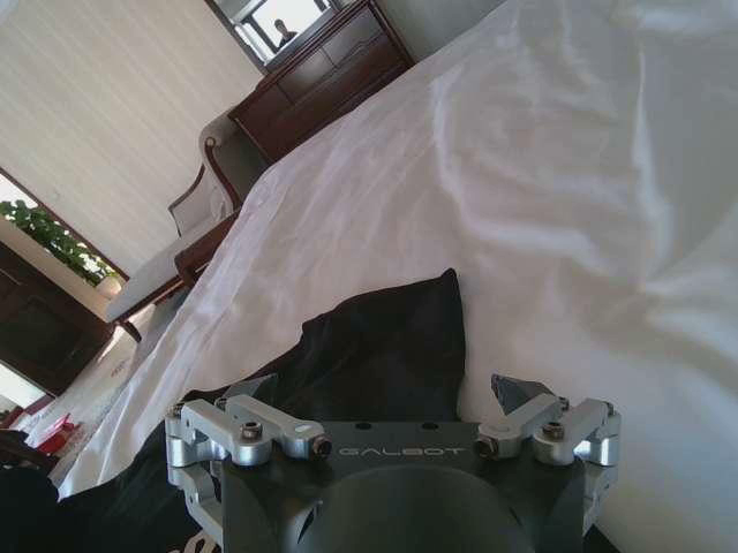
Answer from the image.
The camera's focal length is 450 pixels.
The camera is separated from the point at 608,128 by 0.420 meters.
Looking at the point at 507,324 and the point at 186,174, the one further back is the point at 186,174.
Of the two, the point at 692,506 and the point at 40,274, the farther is the point at 40,274.
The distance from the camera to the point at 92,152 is 3.605 meters.
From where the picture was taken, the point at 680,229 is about 0.287 meters away.
